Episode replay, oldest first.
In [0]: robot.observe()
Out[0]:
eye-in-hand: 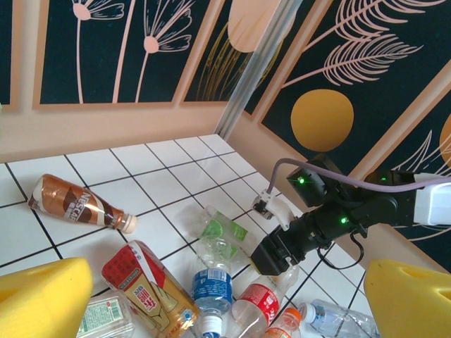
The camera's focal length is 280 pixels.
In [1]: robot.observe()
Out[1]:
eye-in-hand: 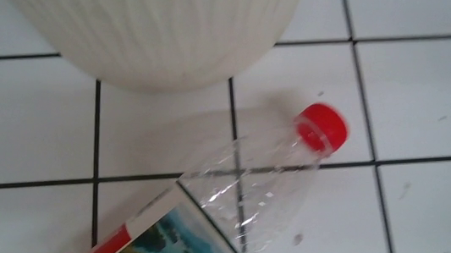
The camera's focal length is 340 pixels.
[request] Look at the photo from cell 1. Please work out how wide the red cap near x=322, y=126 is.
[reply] Roughly 2.7 centimeters.
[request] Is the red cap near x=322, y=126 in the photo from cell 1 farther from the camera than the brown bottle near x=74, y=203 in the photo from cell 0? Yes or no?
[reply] No.
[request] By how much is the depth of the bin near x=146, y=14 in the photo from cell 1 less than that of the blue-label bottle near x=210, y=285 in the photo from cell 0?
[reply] 26.4 centimeters.
